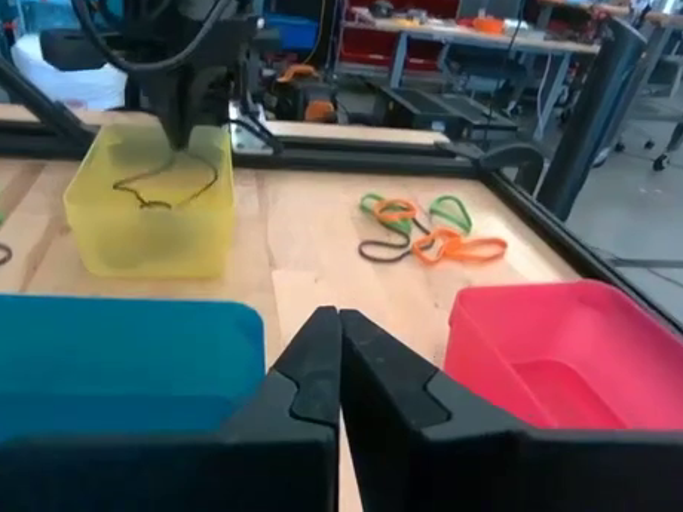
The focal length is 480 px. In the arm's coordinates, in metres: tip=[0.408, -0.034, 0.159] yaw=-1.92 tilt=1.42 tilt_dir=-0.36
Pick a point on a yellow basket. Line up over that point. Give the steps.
Yellow basket: pixel (150, 212)
Going straight down, the gripper lands: below the picture
Offset right in the picture ≈ -0.106 m
Offset up in the picture ≈ 0.231 m
Picture right, in the arm's axes = (cos(yaw), sin(yaw)) = (cos(-1.92), sin(-1.92)) = (-0.342, -0.940)
Picture up, in the arm's axes = (-sin(yaw), cos(yaw)) = (0.940, -0.342)
Move = offset right · picture right + offset up · picture up = -0.106 · (-0.342, -0.940) + 0.231 · (0.940, -0.342) = (0.253, 0.021) m
Target = tip + move = (0.408, -0.034) + (0.253, 0.021) = (0.661, -0.013) m
Distance to move = √(0.253² + 0.021²) = 0.254 m
Already lined up (within 0.02 m)? 0.254 ≥ 0.02, so no
